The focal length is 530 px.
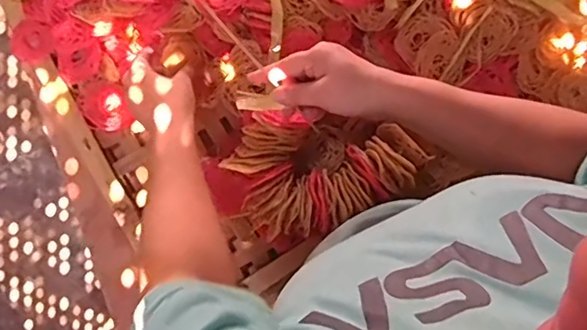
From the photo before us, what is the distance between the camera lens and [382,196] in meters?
0.566

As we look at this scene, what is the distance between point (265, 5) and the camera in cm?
63.4

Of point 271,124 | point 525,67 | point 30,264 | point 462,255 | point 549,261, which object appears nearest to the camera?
point 549,261

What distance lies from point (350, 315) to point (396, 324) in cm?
3.2

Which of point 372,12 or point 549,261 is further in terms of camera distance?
point 372,12

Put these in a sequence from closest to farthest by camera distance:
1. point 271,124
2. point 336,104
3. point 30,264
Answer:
point 336,104
point 271,124
point 30,264

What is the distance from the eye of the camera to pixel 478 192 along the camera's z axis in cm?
37.8

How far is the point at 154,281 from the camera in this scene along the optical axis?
395 mm

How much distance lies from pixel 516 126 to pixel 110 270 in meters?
0.487

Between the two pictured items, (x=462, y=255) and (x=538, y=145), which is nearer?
(x=462, y=255)

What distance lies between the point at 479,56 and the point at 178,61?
35.0 cm

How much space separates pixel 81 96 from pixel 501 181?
0.516 metres

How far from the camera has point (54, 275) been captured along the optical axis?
1405 mm

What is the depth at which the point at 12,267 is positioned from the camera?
1.415m

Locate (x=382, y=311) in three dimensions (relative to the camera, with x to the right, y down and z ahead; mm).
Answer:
(50, 83, 297)

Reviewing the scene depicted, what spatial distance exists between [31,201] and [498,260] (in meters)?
1.396

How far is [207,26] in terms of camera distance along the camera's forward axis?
66.7cm

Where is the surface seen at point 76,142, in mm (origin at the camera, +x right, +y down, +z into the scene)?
(-266, -27, 666)

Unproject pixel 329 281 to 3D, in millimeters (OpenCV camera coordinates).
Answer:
(24, 78, 355)

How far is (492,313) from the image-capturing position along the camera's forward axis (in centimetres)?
27.7

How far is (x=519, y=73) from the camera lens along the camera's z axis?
2.080 feet

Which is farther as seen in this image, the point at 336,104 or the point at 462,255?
the point at 336,104

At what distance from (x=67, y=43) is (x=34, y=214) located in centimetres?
90.4
